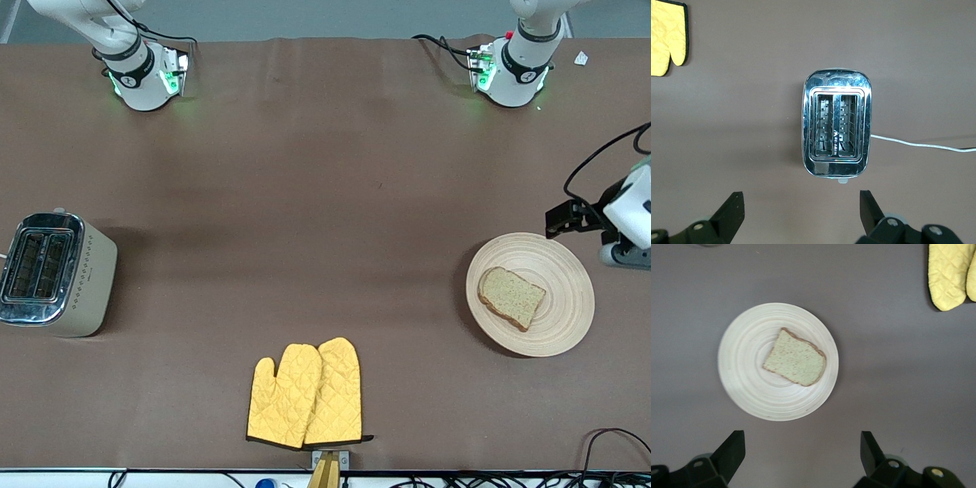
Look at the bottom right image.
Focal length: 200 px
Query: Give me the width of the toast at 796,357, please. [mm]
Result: around 144 mm
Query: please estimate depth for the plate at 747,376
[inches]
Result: around 20.5 in
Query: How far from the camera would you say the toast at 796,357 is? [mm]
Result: around 498 mm
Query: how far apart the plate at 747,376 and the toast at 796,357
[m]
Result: around 0.141 m
